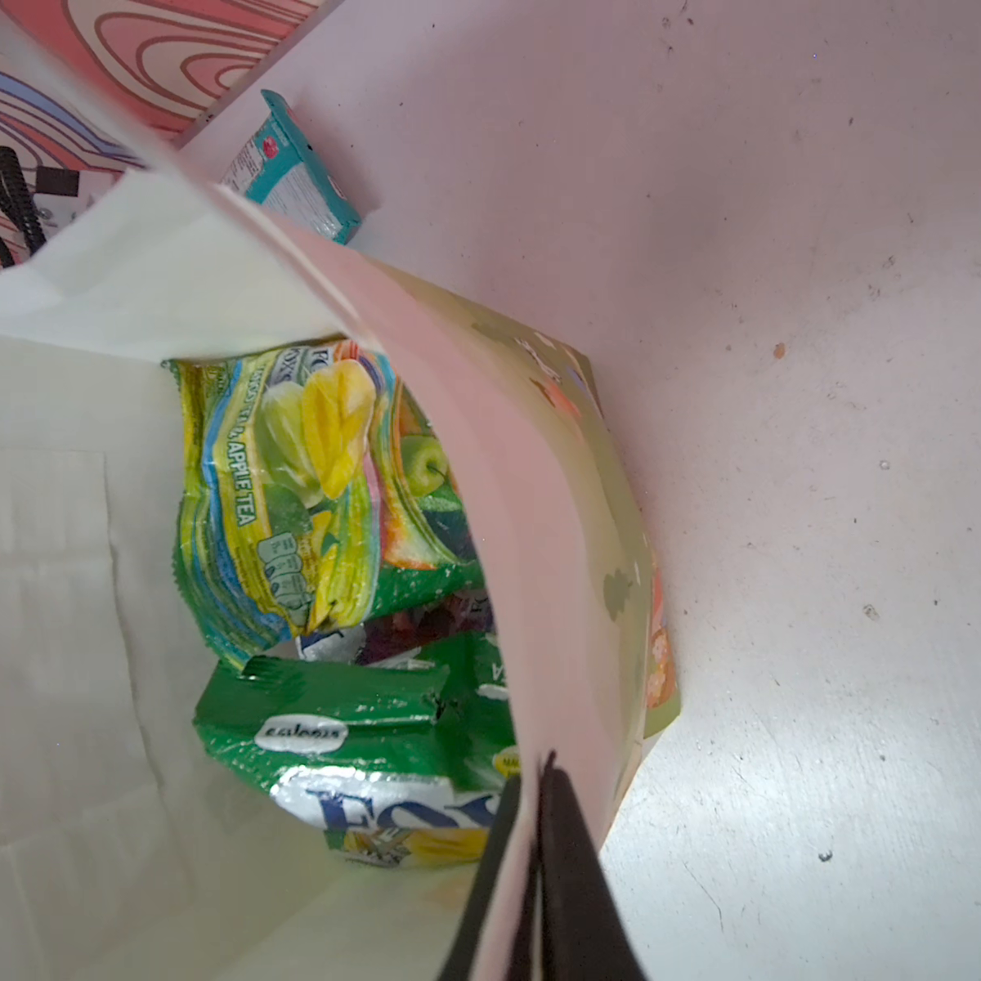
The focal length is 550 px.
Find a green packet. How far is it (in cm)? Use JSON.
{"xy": [372, 747], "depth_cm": 16.7}
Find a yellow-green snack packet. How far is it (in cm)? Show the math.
Location: (323, 522)
Edge pixels: (254, 354), (348, 626)
Size in the image = √((348 - 254)² + (626 - 354)²) = 288 px
Physical size ≈ 10.7 cm
Distance = focal length × physical size / size in the image = 550 × 10.7 / 288 = 20.4 cm
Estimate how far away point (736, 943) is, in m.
0.308
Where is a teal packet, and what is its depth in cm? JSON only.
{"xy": [279, 175], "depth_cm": 42.5}
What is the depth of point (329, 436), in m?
0.199
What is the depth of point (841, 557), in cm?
29.2
